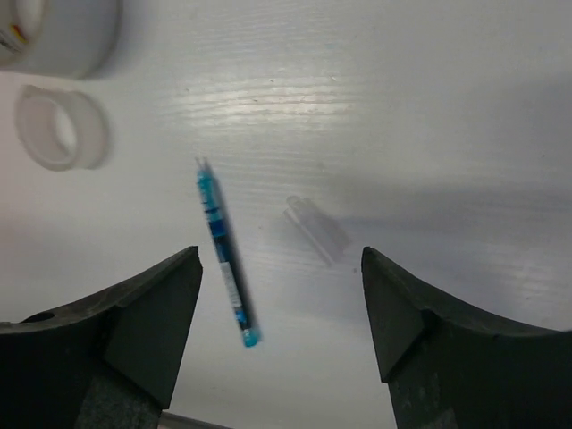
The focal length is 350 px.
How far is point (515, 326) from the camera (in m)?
0.070
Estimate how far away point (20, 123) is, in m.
0.217
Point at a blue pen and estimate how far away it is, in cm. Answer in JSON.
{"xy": [206, 178], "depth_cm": 20.6}
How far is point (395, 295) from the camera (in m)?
0.100
